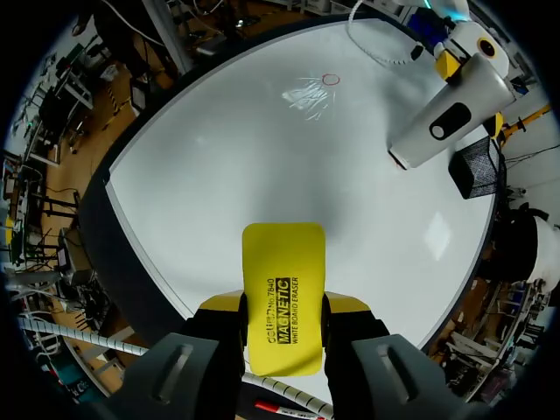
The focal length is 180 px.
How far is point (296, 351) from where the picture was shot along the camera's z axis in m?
0.09

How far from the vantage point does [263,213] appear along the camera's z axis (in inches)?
7.96

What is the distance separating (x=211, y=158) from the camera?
20.7 cm

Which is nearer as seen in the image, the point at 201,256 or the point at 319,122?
the point at 201,256

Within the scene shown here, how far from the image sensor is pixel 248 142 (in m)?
0.21

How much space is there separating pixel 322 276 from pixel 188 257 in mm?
168

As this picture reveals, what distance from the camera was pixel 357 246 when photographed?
0.20 metres

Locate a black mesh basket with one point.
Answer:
(477, 167)

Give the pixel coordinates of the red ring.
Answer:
(330, 79)

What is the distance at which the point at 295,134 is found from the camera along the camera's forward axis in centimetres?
21.3

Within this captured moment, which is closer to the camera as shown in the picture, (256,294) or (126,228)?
(256,294)

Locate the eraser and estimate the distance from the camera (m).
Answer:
[282,298], 0.092 m

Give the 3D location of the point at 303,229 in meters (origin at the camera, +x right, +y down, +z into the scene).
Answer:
(0.010, 0.008, 0.100)

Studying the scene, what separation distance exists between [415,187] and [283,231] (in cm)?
22.1

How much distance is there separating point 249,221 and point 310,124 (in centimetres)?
14.3

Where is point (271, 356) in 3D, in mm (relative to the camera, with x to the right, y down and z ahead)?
(-8, 84, 85)

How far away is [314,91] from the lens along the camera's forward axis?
0.728ft

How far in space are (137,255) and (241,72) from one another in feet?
1.03

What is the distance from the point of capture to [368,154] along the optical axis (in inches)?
8.41

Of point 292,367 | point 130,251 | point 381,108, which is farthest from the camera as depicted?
point 381,108
